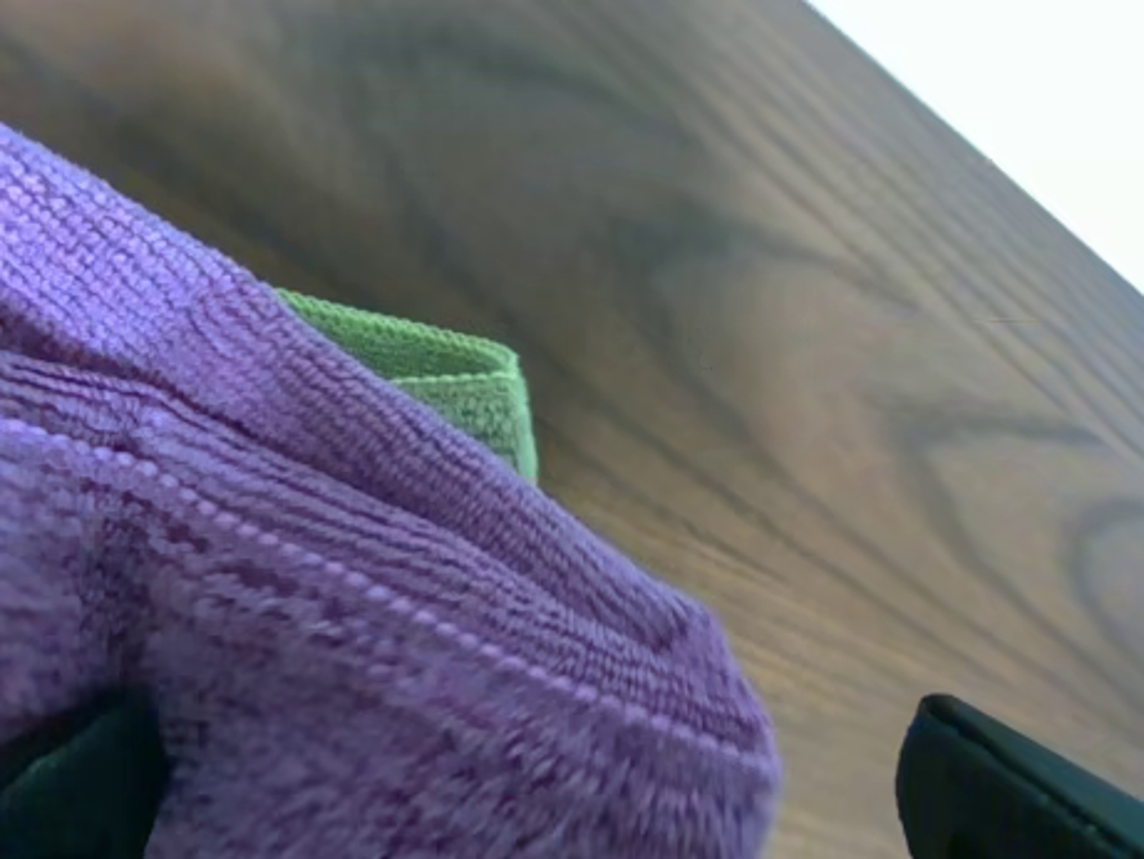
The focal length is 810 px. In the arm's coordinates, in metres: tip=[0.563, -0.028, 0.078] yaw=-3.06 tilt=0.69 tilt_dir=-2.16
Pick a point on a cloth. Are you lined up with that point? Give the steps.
Cloth: pixel (88, 487)
Where the gripper would land if lowered vertically: (502, 726)
Error right in the image ≈ -0.046 m
Error up in the image ≈ 0.029 m
Image right, in the arm's axes = (cos(yaw), sin(yaw)) = (cos(-3.06), sin(-3.06)) = (-0.997, -0.082)
Image up, in the arm's axes = (-sin(yaw), cos(yaw)) = (0.082, -0.997)
Move = error right * image right + error up * image up = -0.046 * (-0.997, -0.082) + 0.029 * (0.082, -0.997) = (0.048, -0.025) m
New position = tip + move = (0.563, -0.028) + (0.048, -0.025) = (0.611, -0.053) m
Distance to move = sqrt(0.048^2 + (-0.025)^2) = 0.054 m
Lined up (within 0.02 m)? 0.054 >= 0.02, so no
